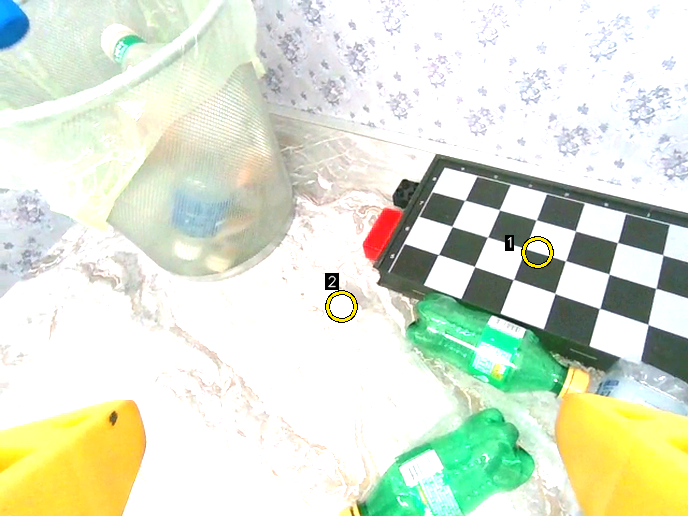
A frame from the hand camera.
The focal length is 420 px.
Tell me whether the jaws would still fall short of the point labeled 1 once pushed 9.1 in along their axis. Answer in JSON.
{"answer": true}
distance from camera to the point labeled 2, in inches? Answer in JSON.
{"answer_in": 17.0}
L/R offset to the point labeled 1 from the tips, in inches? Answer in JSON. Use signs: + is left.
{"left_in": -7.8}
